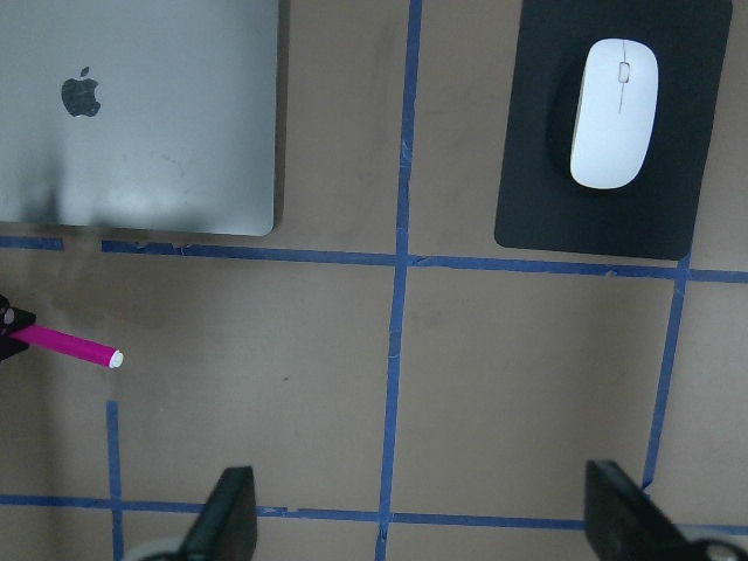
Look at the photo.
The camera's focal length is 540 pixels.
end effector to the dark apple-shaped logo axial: 11.1 inches
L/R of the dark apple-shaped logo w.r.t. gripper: left
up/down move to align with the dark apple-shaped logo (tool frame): 6.7 inches up
